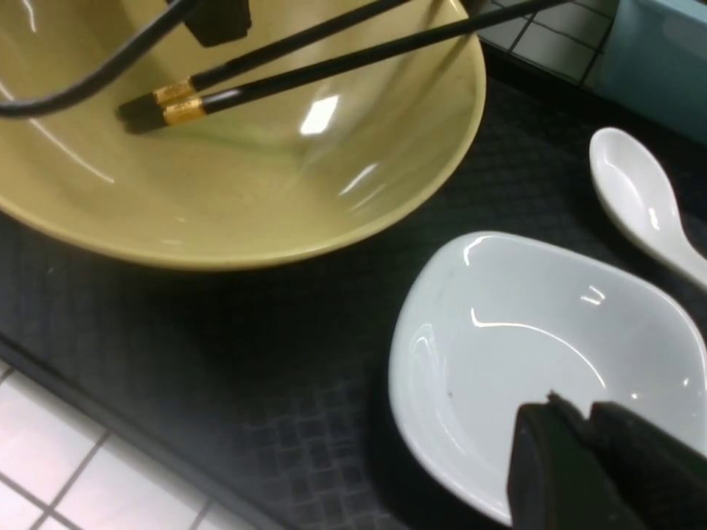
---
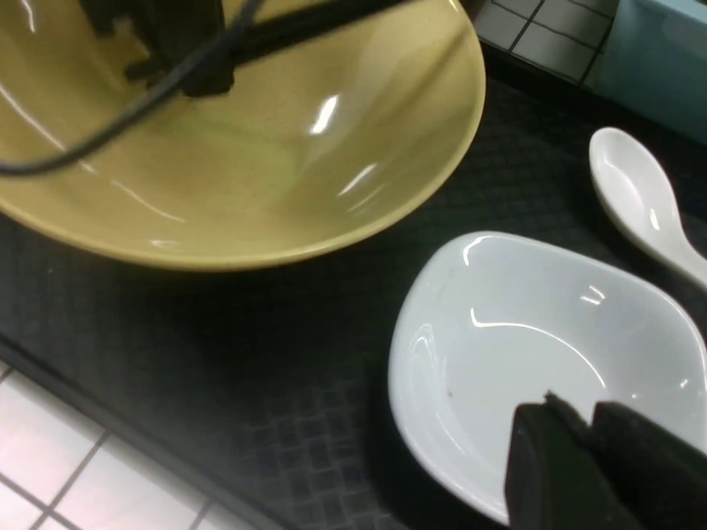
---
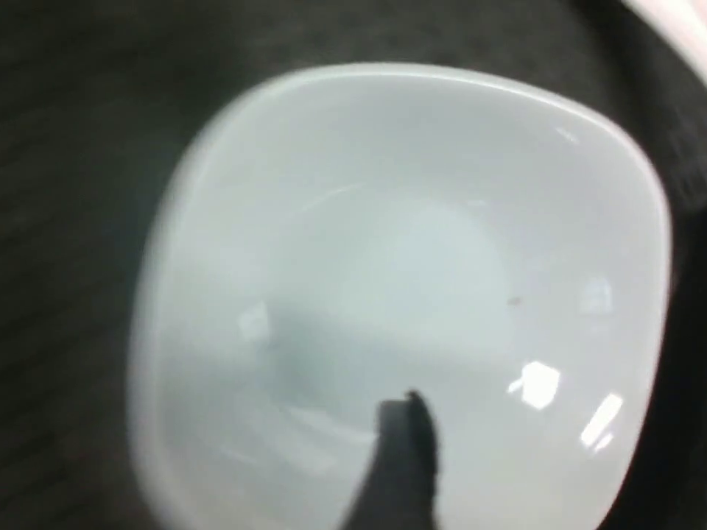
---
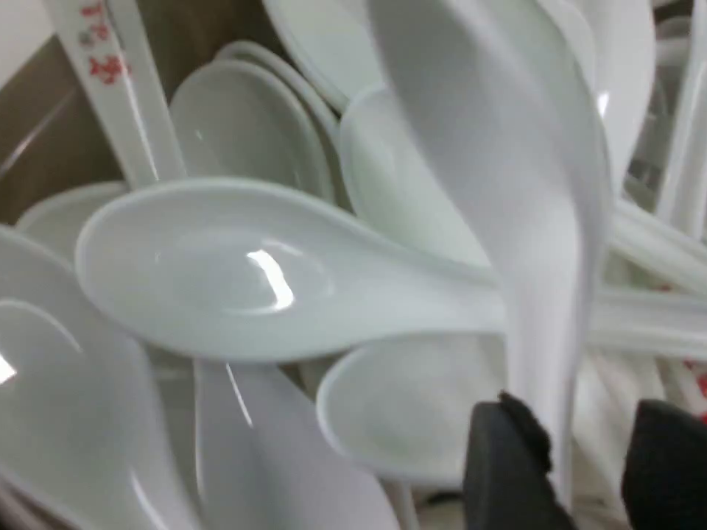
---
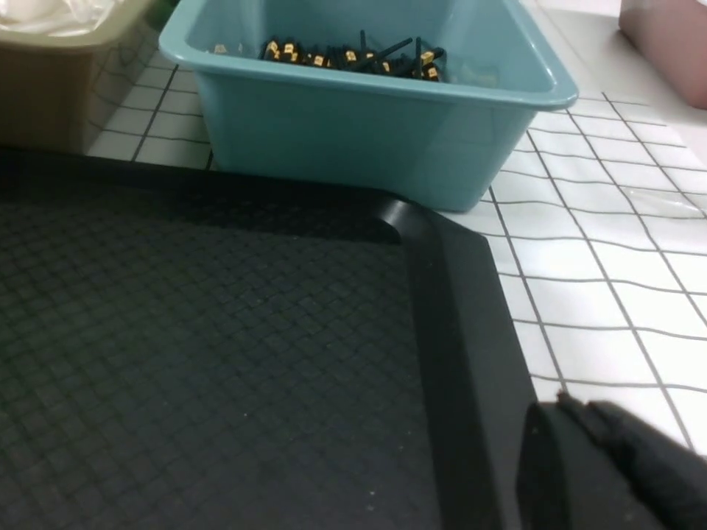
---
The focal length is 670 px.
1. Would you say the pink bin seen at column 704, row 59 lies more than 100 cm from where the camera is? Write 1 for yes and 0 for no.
0
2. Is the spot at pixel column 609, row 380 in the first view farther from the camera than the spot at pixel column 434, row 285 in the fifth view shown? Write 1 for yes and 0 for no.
0
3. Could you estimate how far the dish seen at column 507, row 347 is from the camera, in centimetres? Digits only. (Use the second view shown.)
30.5
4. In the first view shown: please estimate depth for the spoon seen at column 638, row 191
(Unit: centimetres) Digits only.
35.6
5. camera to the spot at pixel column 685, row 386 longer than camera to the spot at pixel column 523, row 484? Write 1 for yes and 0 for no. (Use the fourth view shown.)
1
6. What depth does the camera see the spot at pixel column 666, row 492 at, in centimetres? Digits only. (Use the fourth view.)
9.9
